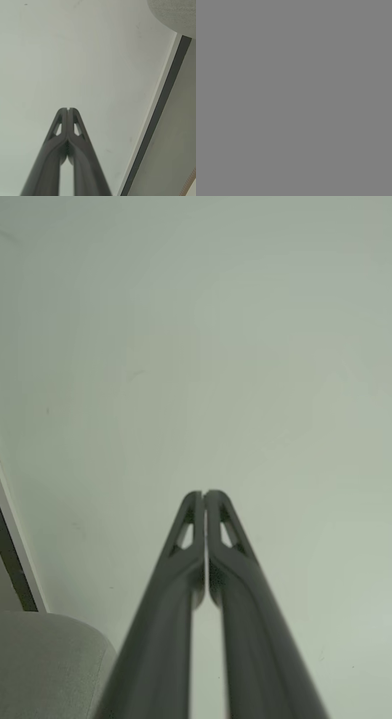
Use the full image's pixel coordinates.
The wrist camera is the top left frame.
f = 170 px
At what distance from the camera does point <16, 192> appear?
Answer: 0.895 meters
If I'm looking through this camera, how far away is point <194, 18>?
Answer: 0.258 meters
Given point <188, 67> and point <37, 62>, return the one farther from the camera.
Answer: point <188, 67>
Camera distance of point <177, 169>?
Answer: 0.711 meters
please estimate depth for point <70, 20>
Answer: 0.561 meters
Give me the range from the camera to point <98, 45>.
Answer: 0.622 meters
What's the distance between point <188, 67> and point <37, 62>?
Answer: 0.563 meters
